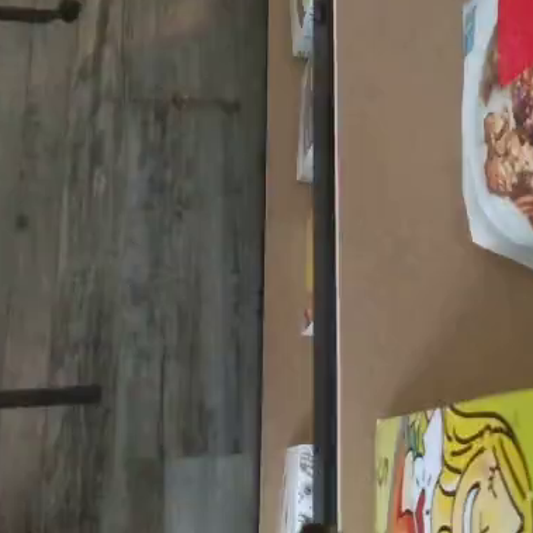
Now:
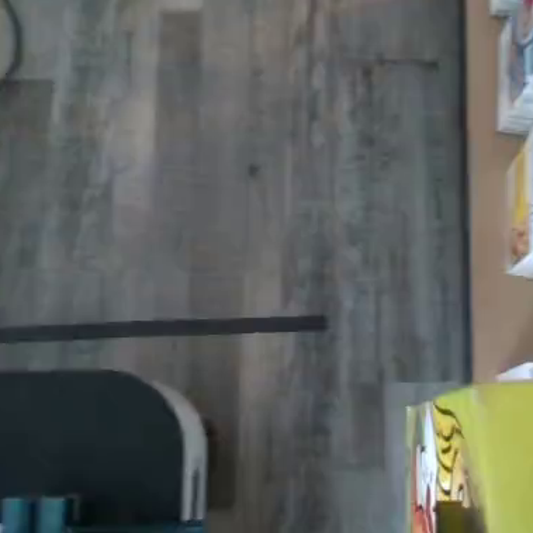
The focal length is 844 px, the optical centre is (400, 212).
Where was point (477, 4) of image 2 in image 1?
[279, 44]
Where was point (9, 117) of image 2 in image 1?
out of view
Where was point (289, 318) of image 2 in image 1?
[56, 390]
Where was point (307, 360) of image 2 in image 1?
[76, 438]
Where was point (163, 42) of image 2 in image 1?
out of view
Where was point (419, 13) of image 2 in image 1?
[221, 51]
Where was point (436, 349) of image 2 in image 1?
[227, 419]
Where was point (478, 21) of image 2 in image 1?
[280, 62]
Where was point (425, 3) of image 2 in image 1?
[228, 41]
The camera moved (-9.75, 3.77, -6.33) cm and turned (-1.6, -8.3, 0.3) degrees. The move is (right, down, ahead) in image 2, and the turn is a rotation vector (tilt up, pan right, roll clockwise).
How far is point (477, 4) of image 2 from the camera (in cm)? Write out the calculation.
Same point in image 1: (279, 44)
Lens distortion: small
Without the rotation = (279, 44) rotated by (1.6, 8.3, -0.3) degrees = (401, 21)
Shift in x = 401 − 477 = -76 px
Pixels from centre = 401 − 400 = 1 px
Depth = (focal length × move right − pixels from centre × move ahead) ÷ shift = (844 × (-9.75) − 1 × (-6.33)) ÷ (-76) = (-8229 − (-6.33)) ÷ (-76) = -8222.67 ÷ (-76) = 108.2 cm
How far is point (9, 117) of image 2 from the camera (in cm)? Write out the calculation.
Same point in image 1: out of view, so can't triangulate
Depth by eye ≈ 109.8 cm
